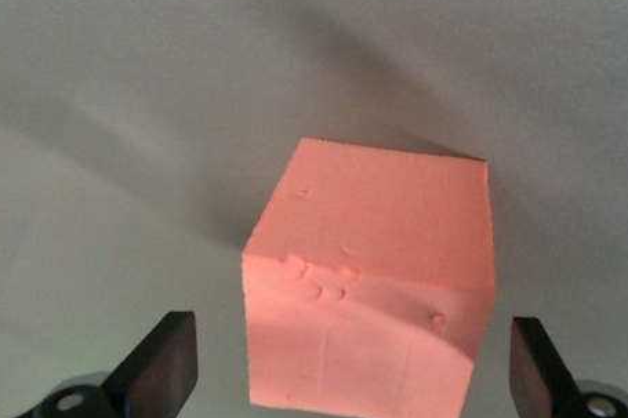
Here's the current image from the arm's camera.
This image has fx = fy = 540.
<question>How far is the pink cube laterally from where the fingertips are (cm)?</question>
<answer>Right by 0.6 cm.</answer>
